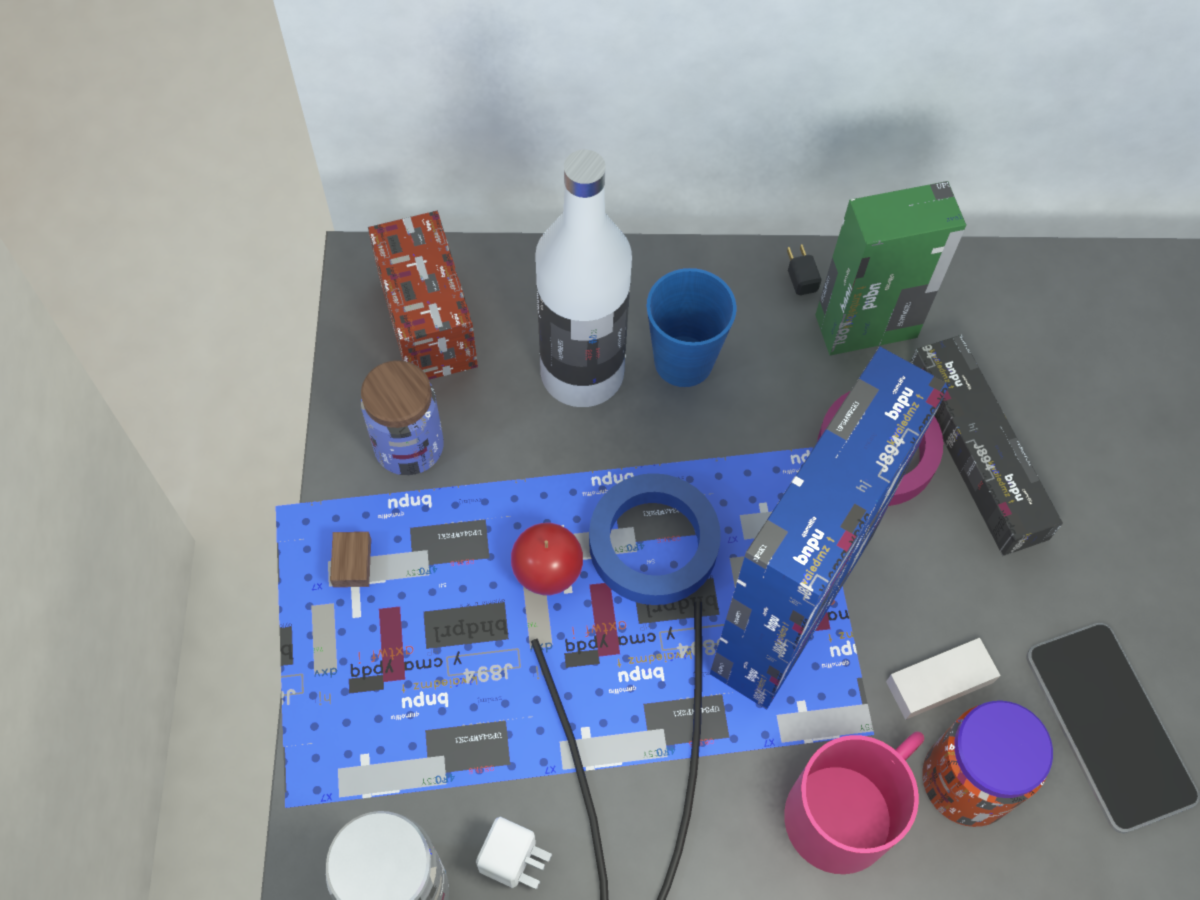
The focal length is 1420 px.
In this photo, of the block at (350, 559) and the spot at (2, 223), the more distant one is the spot at (2, 223).
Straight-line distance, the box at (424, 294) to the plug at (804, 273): 1.2 ft.
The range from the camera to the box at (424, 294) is 4.0 ft.
